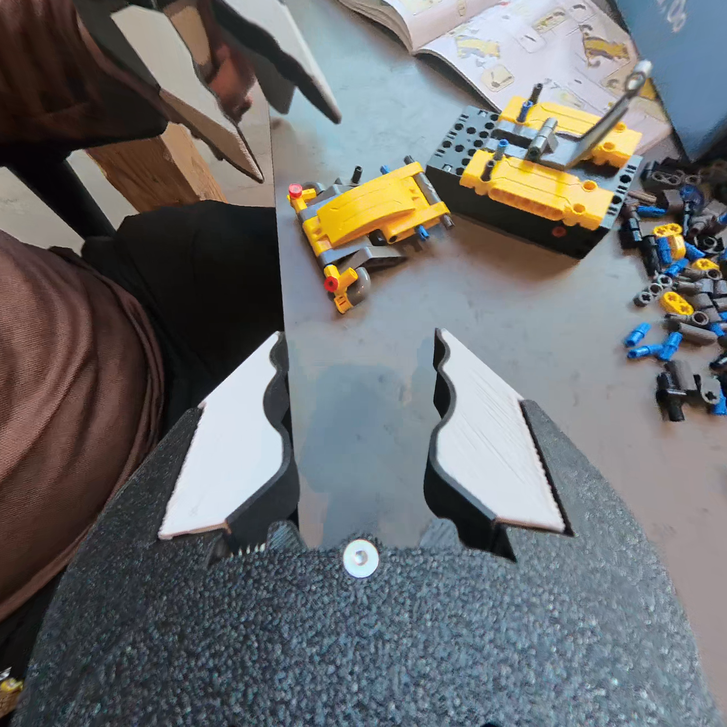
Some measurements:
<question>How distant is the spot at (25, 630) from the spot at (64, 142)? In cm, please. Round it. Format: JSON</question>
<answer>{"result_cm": 41}</answer>
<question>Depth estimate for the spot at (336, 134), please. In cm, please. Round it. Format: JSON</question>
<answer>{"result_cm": 23}</answer>
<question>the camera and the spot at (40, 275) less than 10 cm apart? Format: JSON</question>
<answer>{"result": false}</answer>
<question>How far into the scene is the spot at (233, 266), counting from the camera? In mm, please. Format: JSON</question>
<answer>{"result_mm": 331}</answer>
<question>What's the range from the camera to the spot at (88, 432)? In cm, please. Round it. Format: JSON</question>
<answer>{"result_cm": 22}</answer>
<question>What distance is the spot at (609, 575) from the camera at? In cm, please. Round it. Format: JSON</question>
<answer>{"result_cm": 5}</answer>
